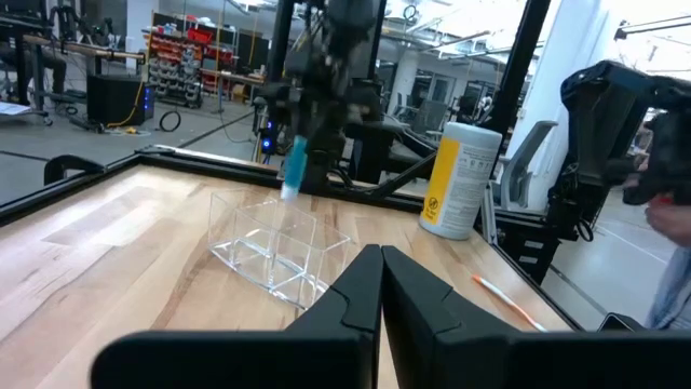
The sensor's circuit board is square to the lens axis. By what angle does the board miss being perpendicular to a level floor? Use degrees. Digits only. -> 23
